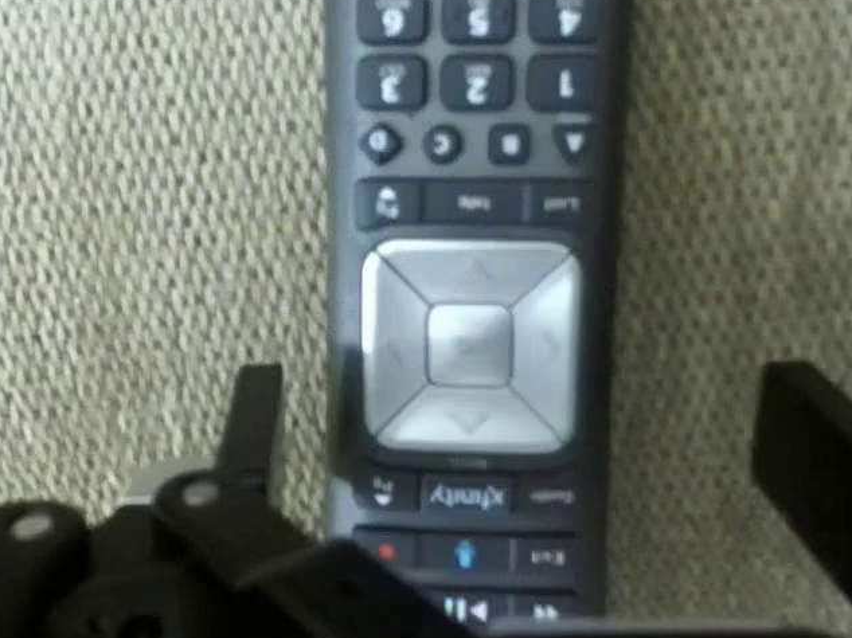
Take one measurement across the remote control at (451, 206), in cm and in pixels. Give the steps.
Actual span ≈ 4.5 cm
Endpoints: (328, 206), (620, 206)
Span in the image = 620 − 328 = 292 px
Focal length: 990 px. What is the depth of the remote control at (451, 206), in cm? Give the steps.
Distance = focal length × actual span ÷ span in the image = 990 × 4.5 ÷ 292 = 15.3 cm
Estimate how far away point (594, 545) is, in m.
0.157
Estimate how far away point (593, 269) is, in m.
0.151
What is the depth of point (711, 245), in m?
0.171
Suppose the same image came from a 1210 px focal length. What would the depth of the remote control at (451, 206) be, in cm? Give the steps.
Distance = focal length × actual span ÷ span in the image = 1210 × 4.5 ÷ 292 = 18.6 cm
